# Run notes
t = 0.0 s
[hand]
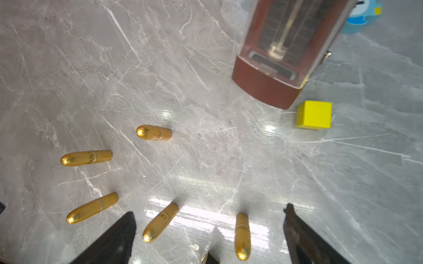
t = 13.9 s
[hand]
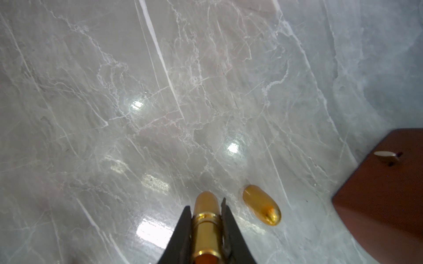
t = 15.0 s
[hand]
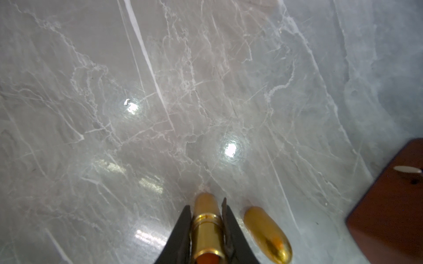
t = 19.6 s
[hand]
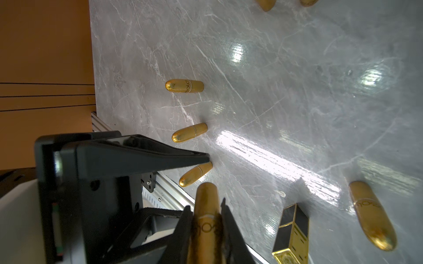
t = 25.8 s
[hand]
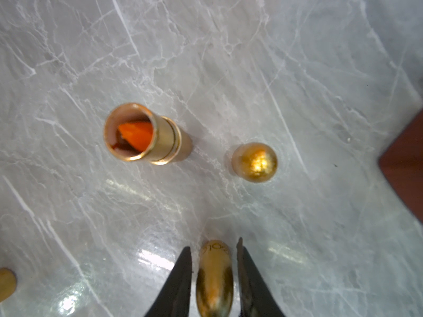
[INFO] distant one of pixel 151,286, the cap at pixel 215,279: pixel 151,286
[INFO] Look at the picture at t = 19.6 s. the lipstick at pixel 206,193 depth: 10cm
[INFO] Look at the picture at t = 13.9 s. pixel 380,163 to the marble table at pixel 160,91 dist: 21cm
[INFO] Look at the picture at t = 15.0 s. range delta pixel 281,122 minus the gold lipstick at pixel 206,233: 6cm
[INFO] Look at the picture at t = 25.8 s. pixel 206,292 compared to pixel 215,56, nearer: pixel 206,292
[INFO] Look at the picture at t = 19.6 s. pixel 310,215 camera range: 20cm
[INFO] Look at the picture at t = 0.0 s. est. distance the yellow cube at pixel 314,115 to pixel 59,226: 45cm
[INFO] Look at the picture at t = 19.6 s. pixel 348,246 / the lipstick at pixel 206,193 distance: 21cm
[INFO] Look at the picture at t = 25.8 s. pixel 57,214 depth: 12cm
